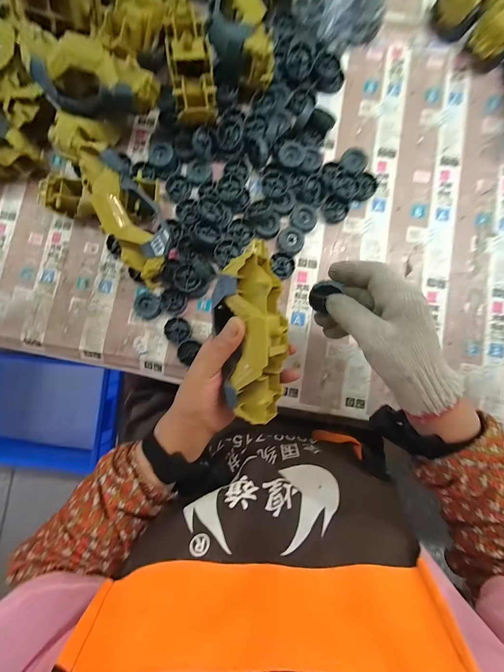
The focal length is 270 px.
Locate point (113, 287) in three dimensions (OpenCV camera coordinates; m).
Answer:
(-0.210, -0.073, 0.408)

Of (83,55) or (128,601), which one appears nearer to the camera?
(128,601)

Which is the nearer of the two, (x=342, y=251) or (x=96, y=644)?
(x=96, y=644)

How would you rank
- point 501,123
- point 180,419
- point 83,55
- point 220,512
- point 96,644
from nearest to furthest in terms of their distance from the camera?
point 96,644 < point 220,512 < point 180,419 < point 83,55 < point 501,123

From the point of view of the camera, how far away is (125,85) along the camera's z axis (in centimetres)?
33.8

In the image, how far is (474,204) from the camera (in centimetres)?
40.5

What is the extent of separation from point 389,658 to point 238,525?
0.12 metres

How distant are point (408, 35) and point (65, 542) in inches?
32.41

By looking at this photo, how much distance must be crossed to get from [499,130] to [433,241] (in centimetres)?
20.1

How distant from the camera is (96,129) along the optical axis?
37.4cm

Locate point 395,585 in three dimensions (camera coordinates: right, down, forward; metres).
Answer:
(0.102, 0.177, 0.194)

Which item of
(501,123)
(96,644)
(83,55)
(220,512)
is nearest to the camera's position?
(96,644)

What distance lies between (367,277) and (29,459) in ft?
4.97

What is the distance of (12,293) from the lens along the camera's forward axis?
1.382 feet

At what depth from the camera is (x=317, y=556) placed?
0.21 m

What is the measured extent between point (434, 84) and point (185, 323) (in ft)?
1.75

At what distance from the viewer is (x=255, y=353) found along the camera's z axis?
0.834 ft

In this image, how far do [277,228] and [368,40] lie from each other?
1.091 ft

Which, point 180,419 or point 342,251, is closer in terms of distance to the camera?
point 180,419

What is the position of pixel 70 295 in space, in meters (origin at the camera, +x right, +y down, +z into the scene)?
(-0.279, -0.062, 0.412)

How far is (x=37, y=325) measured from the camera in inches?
16.25

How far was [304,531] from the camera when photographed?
231mm

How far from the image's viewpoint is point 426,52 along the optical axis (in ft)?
1.39
